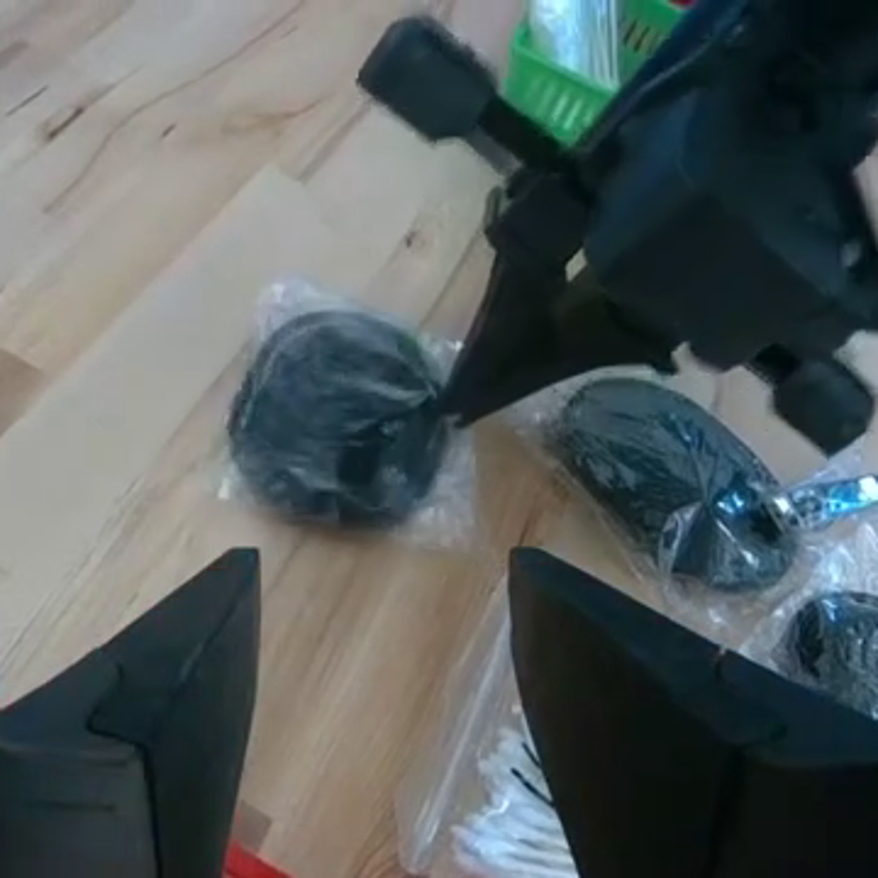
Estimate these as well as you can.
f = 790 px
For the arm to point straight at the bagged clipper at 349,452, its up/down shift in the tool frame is 4 centimeters down.
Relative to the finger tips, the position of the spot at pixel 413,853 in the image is lower.
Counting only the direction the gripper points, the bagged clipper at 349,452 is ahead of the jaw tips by 15 centimeters.
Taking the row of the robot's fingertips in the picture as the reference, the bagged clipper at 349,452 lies above it.
